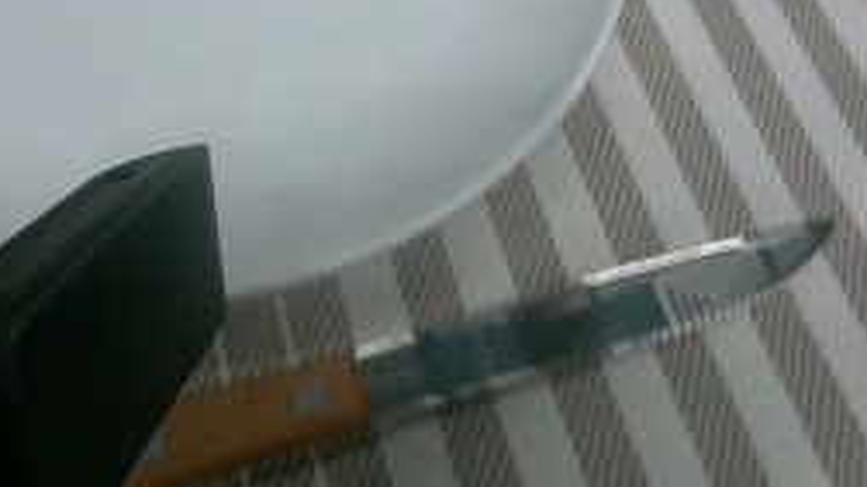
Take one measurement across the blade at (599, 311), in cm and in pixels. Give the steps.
Physical size ≈ 1.5 cm
Opposite edges: (590, 278), (612, 355)
Apparent size = sqrt((612 - 590)^2 + (355 - 278)^2) = 80 px
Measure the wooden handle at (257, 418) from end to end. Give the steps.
Physical size ≈ 3.5 cm
Opposite edges: (154, 452), (361, 386)
Apparent size = sqrt((361 - 154)^2 + (452 - 386)^2) = 217 px
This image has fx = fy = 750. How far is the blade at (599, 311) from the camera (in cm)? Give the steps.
Distance = focal length * physical size / apparent size = 750 * 1.5 / 80 = 14.1 cm
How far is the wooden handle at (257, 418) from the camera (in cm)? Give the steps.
Distance = focal length * physical size / apparent size = 750 * 3.5 / 217 = 12.1 cm
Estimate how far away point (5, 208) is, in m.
0.140
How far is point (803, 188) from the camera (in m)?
0.170
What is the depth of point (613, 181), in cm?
16.7
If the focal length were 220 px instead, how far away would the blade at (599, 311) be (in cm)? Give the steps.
Distance = focal length * physical size / apparent size = 220 * 1.5 / 80 = 4.1 cm
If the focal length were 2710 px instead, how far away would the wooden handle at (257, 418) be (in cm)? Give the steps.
Distance = focal length * physical size / apparent size = 2710 * 3.5 / 217 = 43.7 cm
